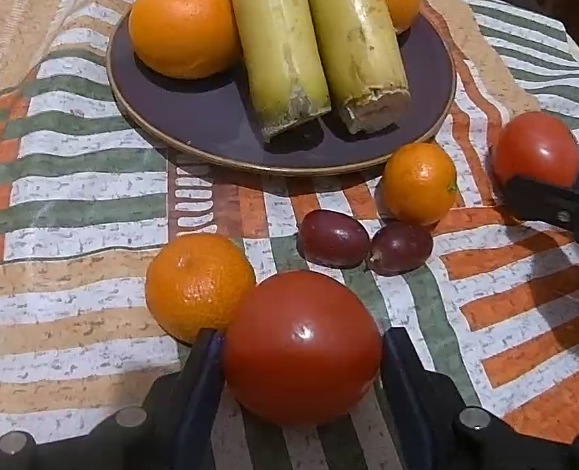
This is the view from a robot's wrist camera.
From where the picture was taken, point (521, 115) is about 180 millimeters away.
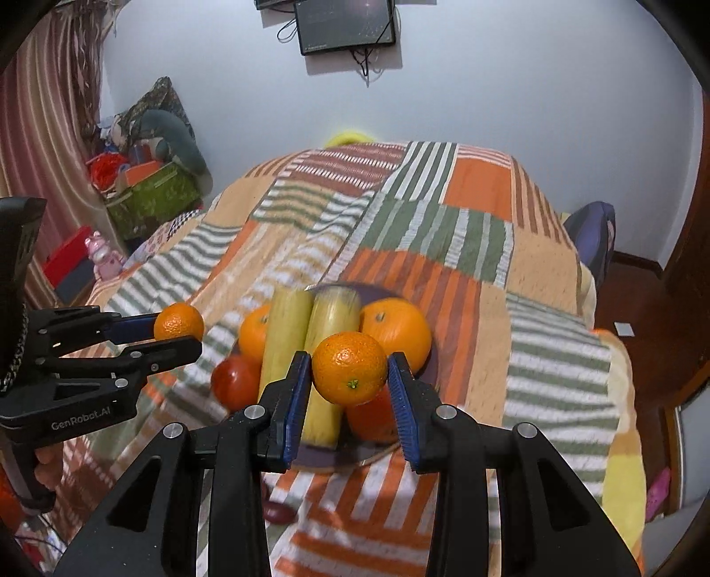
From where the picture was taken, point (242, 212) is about 390 millimeters away.
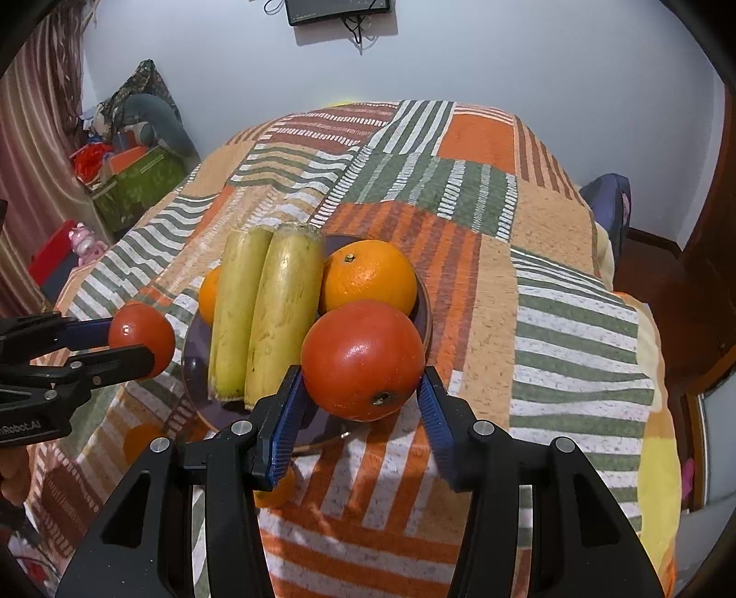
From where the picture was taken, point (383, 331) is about 99 millimeters away.
